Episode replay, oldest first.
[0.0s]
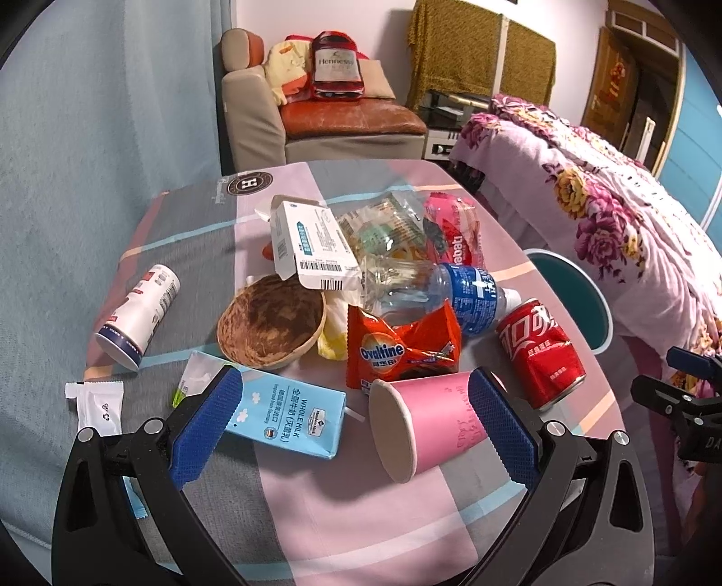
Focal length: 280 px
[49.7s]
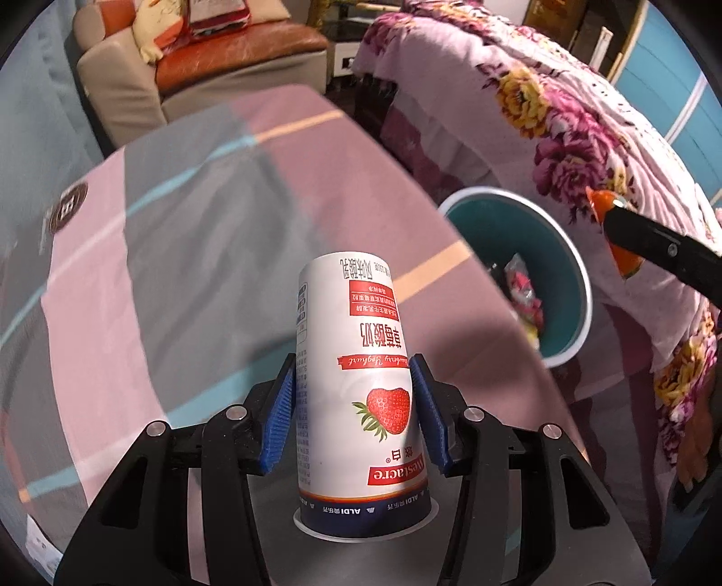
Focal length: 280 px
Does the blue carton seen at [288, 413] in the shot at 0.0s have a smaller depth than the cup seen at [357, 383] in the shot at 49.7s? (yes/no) No.
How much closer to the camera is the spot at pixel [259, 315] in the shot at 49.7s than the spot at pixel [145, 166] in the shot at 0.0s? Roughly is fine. 8 inches.
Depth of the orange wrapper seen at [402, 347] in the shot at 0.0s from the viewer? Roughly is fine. 7 inches.
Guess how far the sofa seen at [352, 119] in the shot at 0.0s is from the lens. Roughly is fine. 40 inches.
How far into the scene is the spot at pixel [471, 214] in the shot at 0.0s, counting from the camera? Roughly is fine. 10 inches.
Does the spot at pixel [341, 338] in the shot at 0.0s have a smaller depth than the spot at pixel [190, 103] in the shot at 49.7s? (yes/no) Yes.
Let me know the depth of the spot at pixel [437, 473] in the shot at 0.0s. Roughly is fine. 7 inches.
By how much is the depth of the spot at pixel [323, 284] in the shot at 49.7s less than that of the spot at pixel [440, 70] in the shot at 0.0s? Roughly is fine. 45 inches.
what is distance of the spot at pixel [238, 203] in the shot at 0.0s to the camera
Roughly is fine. 15 inches.
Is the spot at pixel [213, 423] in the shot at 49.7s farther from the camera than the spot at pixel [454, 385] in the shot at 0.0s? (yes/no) No.
